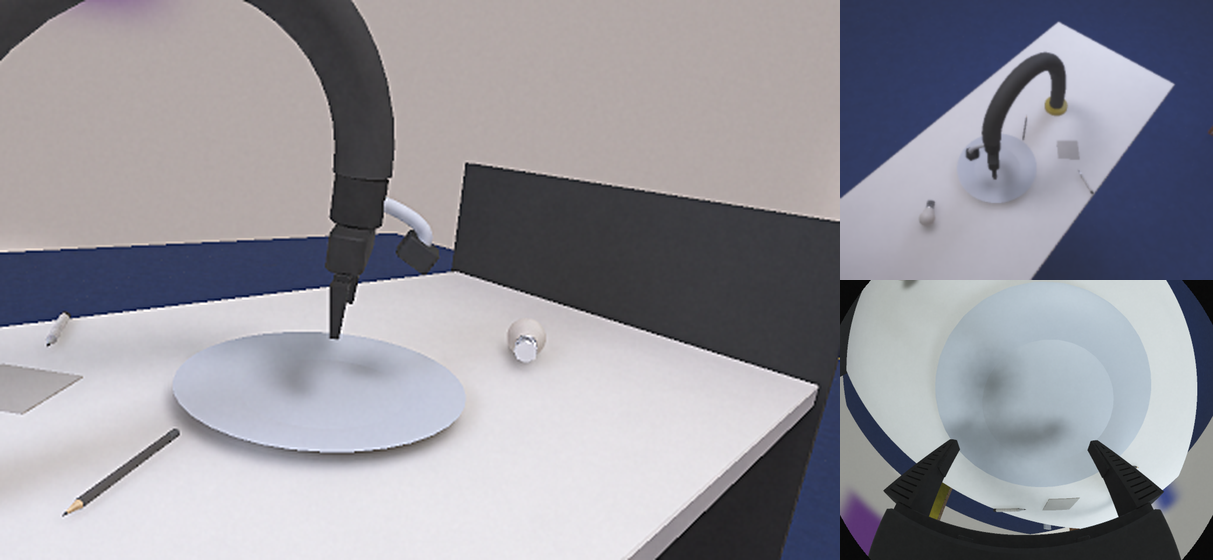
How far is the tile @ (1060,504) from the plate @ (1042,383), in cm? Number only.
29.3
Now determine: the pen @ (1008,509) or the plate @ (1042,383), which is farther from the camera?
pen
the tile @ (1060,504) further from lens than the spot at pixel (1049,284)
Yes
